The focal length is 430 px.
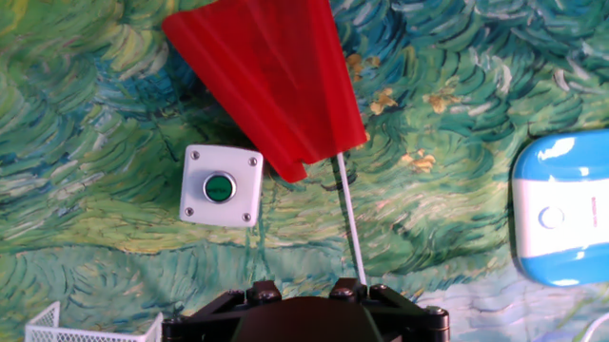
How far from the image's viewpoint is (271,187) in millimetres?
473

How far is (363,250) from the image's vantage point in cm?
48.4

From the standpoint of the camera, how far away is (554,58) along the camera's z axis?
18.81 inches

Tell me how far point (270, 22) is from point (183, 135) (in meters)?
0.150

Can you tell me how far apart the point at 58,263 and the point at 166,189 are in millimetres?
142

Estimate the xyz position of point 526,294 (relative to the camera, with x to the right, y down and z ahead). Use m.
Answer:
(0.252, 0.135, 0.499)

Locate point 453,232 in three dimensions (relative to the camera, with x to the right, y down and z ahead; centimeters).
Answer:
(16.4, 6.2, 48.6)

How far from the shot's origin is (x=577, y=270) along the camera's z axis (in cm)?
47.6

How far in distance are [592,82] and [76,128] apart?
563 mm

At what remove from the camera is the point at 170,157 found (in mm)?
462

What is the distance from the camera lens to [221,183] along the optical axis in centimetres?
38.5

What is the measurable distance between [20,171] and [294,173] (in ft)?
0.944

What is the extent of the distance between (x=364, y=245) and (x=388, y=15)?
9.96 inches

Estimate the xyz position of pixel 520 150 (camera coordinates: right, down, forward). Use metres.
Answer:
(0.236, -0.030, 0.482)

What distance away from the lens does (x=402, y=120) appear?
474mm

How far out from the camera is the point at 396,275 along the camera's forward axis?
48.9cm

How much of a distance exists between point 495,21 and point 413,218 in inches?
9.23

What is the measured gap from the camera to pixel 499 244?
1.602 feet

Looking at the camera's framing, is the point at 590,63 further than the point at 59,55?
Yes

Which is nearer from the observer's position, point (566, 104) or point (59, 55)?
point (59, 55)
